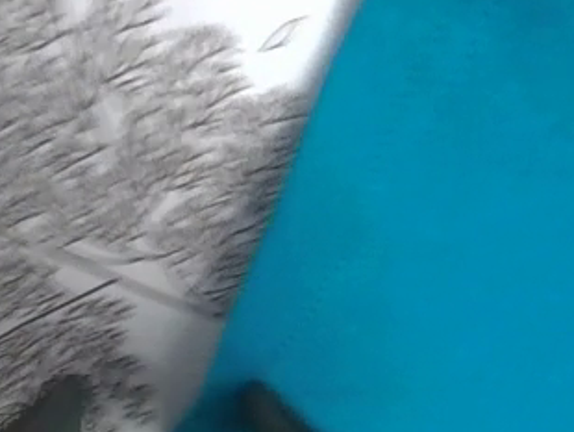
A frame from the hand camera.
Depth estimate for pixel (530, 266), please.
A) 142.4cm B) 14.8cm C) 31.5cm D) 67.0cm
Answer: B
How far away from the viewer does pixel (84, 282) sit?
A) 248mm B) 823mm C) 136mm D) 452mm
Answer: C
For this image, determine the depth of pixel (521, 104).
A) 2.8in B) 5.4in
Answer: B
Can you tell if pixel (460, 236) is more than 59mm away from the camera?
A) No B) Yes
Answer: B
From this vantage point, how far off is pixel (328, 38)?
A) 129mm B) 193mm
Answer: A
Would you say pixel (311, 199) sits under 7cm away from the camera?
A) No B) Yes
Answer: A
